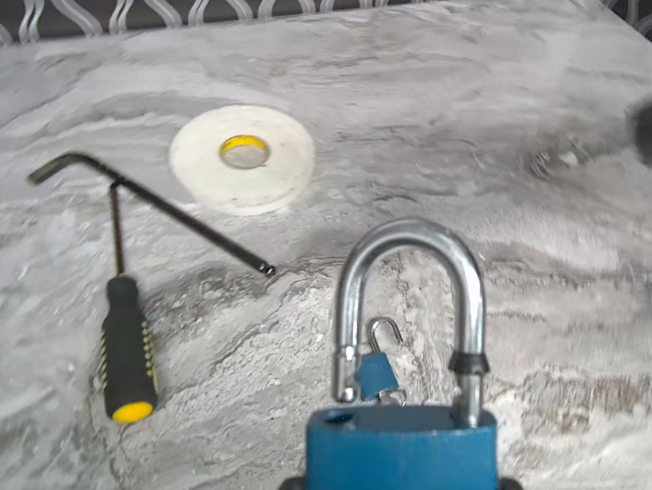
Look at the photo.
Operator: large blue padlock visible? True or false?
Robot: true
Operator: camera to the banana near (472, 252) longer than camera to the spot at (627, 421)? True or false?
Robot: not visible
Operator: Point to the hex key.
Robot: (191, 223)
